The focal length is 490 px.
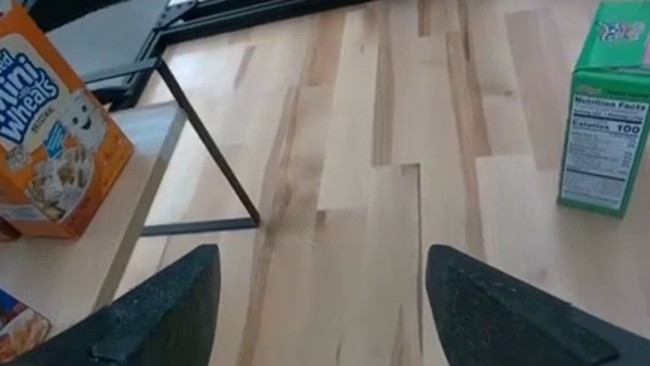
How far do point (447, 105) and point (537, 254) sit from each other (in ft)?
0.559

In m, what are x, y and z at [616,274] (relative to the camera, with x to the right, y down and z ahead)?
(0.184, 0.058, 0.324)

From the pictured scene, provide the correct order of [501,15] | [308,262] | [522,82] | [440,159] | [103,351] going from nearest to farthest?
[103,351] < [308,262] < [440,159] < [522,82] < [501,15]

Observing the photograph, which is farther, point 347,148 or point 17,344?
point 347,148

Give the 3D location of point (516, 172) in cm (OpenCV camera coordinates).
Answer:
(14.8, -0.8, 39.3)

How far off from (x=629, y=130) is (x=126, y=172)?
0.294 metres

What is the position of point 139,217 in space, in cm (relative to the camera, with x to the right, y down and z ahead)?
(-10.5, 1.9, 26.6)

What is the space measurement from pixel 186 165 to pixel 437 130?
0.258 m

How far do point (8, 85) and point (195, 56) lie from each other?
1.478 ft

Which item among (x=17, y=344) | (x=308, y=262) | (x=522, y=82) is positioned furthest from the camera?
(x=522, y=82)

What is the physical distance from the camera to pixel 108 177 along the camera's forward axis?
0.276 meters

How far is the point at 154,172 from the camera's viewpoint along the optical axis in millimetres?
284

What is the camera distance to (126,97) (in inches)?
23.50

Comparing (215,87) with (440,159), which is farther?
(215,87)

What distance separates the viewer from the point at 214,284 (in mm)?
96

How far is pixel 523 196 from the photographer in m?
0.378

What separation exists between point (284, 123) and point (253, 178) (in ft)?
0.251

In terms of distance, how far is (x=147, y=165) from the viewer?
28.7 cm

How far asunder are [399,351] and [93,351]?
0.963 feet

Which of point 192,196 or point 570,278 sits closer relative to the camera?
point 570,278

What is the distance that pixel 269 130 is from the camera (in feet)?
1.662

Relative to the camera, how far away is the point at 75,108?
25.4cm

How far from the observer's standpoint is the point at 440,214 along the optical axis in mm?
387
